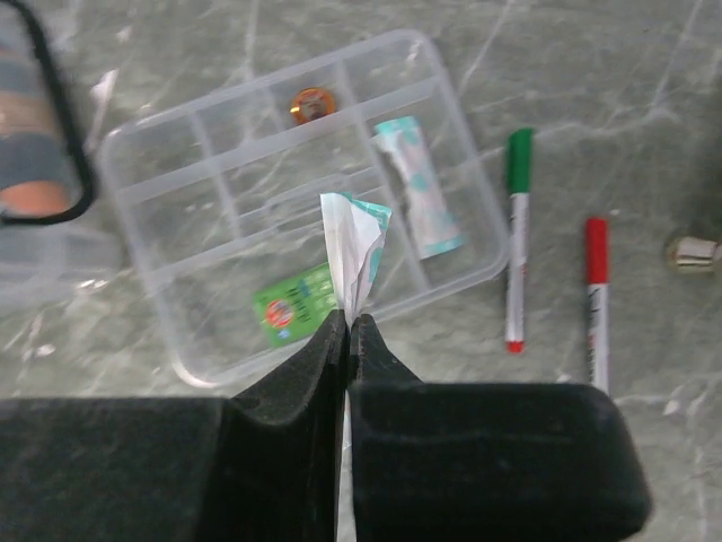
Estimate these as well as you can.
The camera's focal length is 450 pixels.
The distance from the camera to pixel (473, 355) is twenty-eight centimetres.
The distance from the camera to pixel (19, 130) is twenty-three centimetres.
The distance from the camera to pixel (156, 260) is twenty-seven centimetres.
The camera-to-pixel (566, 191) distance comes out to twenty-nine centimetres.
